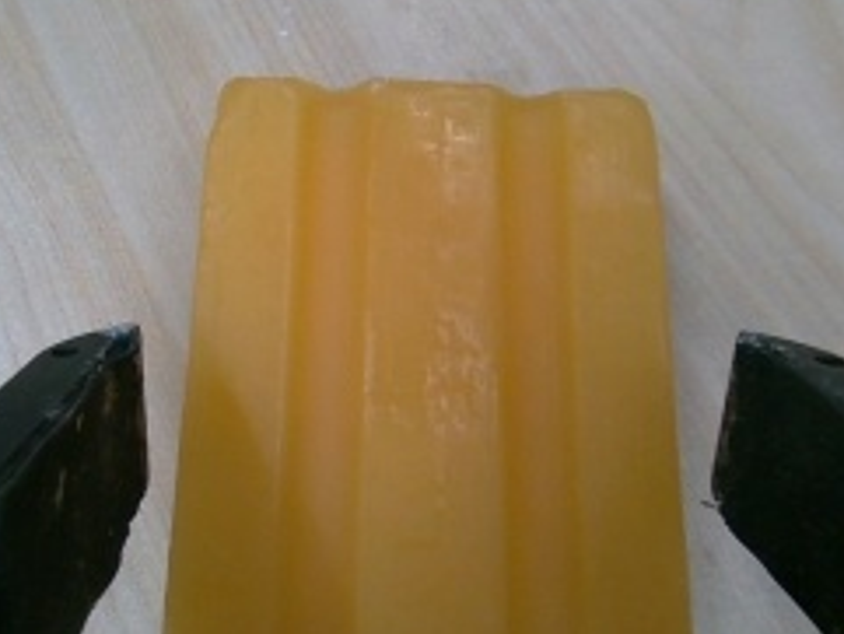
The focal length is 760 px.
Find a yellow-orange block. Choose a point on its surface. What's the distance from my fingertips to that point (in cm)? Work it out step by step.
Where the fingertips would meet: at (416, 355), depth: about 11.2 cm
Yellow-orange block: at (425, 583), depth: about 10.5 cm
Forward = object depth - fingertip depth = 10.5 - 11.2 = -0.7 cm
Right of the fingertips: about 0.1 cm
Down from the fingertips: about 3.1 cm
Total distance = sqrt(forward^2 + right^2 + down^2) = sqrt((-0.7)^2 + 0.1^2 + 3.1^2) = 3.2 cm
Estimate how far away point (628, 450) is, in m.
0.109
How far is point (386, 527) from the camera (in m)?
0.107
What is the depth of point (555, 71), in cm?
15.5
